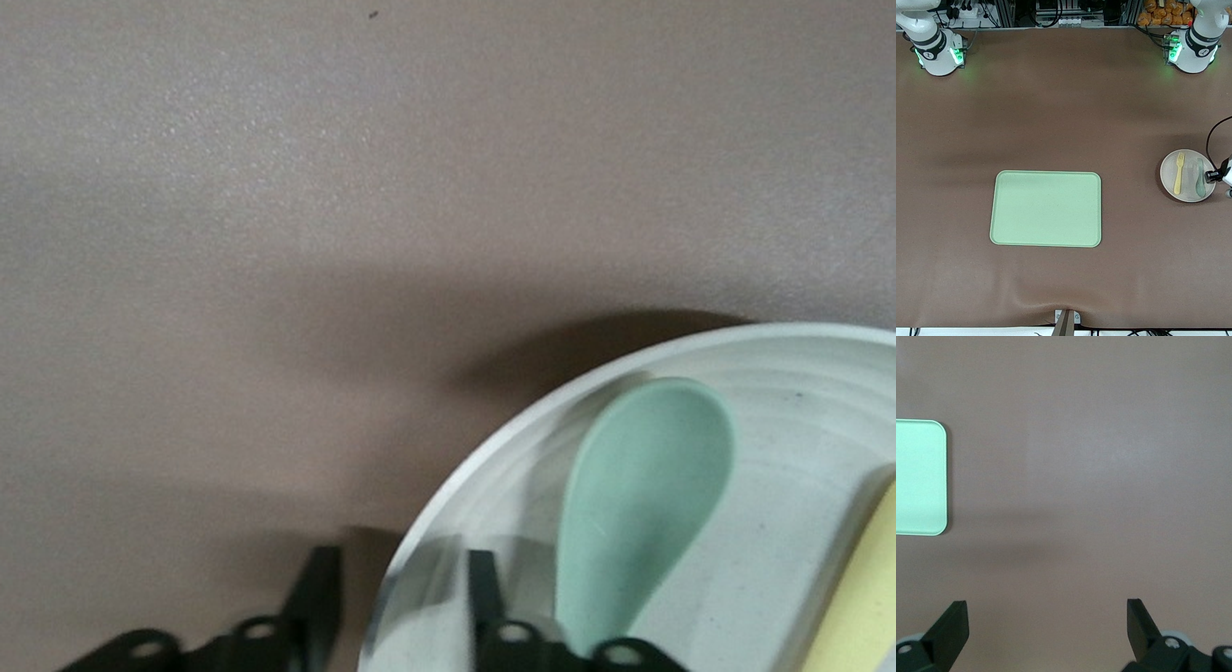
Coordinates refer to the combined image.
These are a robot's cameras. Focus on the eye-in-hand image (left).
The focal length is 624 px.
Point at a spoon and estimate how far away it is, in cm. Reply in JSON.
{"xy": [643, 496], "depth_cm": 15.6}
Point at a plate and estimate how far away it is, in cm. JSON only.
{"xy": [789, 465], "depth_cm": 16.4}
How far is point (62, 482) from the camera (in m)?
0.162
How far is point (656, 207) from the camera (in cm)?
15.2
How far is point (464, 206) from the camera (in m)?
0.151
